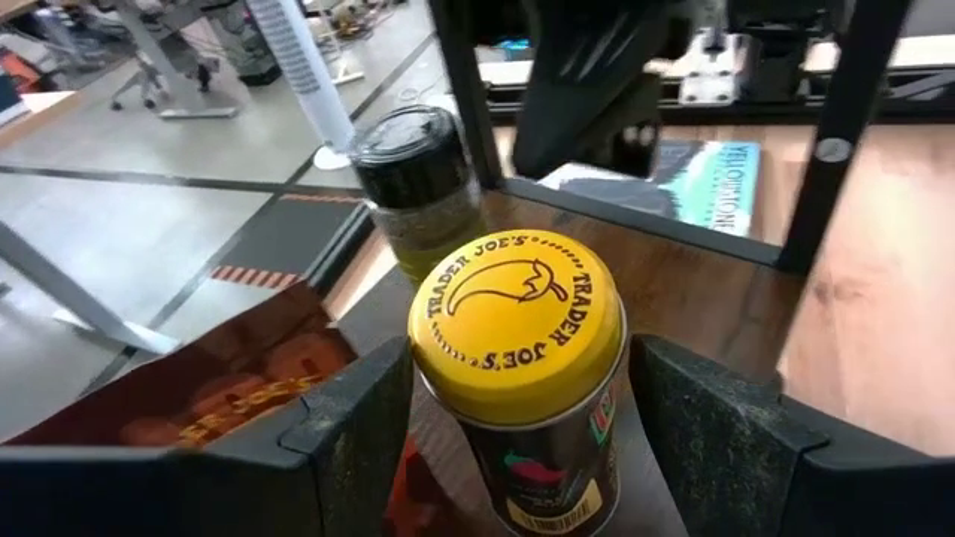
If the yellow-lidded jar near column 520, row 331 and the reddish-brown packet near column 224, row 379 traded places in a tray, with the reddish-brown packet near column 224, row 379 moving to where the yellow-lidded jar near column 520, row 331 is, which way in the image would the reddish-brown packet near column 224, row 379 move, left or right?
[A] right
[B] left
A

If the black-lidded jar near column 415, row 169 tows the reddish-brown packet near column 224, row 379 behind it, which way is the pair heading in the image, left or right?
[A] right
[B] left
A

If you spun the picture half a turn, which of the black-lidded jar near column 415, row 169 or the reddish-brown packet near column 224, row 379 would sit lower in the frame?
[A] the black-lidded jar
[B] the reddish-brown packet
A

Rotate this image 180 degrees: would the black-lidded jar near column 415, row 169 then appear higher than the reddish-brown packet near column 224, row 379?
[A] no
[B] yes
A

